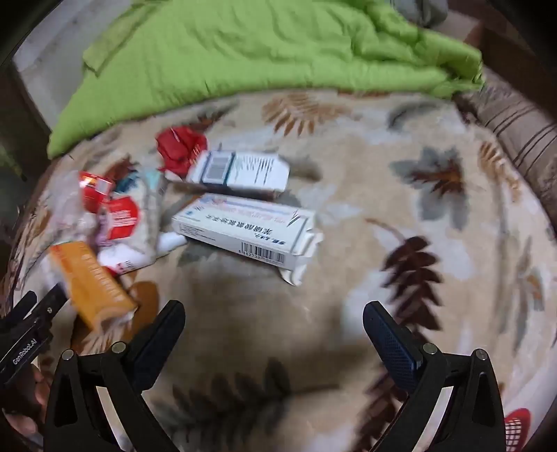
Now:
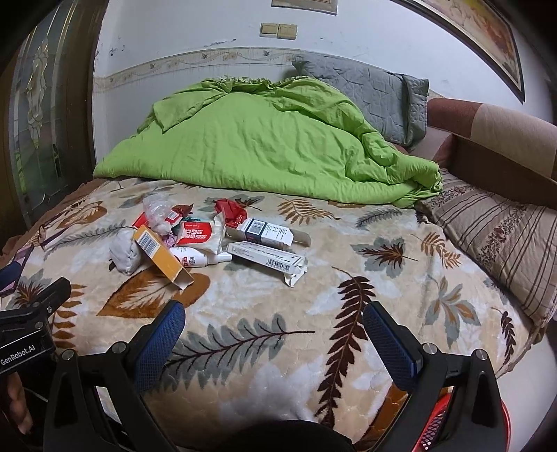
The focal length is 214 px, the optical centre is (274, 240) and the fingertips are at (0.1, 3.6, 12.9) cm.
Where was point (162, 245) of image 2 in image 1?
[79, 266]
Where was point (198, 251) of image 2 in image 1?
[131, 248]
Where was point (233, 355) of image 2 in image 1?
[216, 436]
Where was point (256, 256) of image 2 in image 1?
[219, 237]
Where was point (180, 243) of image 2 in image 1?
[111, 239]
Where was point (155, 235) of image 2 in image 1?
[70, 251]
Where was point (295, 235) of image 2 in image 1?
[293, 163]
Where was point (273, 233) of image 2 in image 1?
[249, 174]
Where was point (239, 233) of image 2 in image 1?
[194, 184]
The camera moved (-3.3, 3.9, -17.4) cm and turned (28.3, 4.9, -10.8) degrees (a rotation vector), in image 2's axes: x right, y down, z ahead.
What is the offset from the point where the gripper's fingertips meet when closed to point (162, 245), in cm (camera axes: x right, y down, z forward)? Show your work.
Match in image 1: (79, 266)
Lens distortion: too large to triangulate
Estimated depth ≈ 24.6 cm
Right of the camera ≈ -14.4 cm
Down from the camera ≈ 0.6 cm
From the fingertips = (right, down, depth) - fingertips = (-14.4, 0.6, 24.6) - (0.1, 3.6, 12.9) = (-14.5, -3.0, 11.7) cm
Between the fingers? no
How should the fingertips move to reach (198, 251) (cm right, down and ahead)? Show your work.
Match in image 1: (131, 248)
Lens distortion: too large to triangulate
Estimated depth ≈ 30.7 cm
Right of the camera ≈ -11.4 cm
Down from the camera ≈ 1.6 cm
From the fingertips = (right, down, depth) - fingertips = (-11.4, 1.6, 30.7) - (0.1, 3.6, 12.9) = (-11.5, -2.0, 17.8) cm
Between the fingers? no
